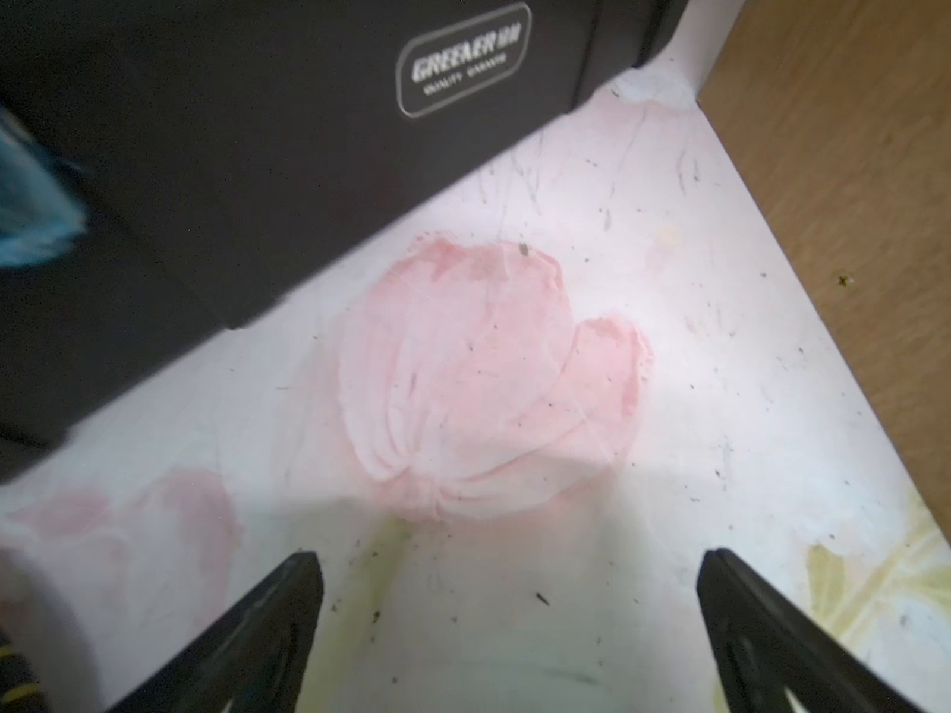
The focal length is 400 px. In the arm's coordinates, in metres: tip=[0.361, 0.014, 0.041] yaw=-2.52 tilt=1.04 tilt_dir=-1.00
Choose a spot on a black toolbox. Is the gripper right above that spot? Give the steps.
Black toolbox: pixel (257, 155)
Going straight down, the gripper lands at: (504, 580)
Error right in the picture ≈ -0.068 m
Error up in the picture ≈ 0.084 m
Picture right, in the arm's axes = (cos(yaw), sin(yaw)) = (cos(-2.52), sin(-2.52)) = (-0.813, -0.582)
Picture up, in the arm's axes = (-sin(yaw), cos(yaw)) = (0.582, -0.813)
Move = error right × picture right + error up × picture up = -0.068 × (-0.813, -0.582) + 0.084 × (0.582, -0.813) = (0.104, -0.029) m
Target = tip + move = (0.361, 0.014) + (0.104, -0.029) = (0.465, -0.015) m
Distance to move = √(0.104² + (-0.029)²) = 0.108 m
Lined up (within 0.02 m)? 0.108 ≥ 0.02, so no
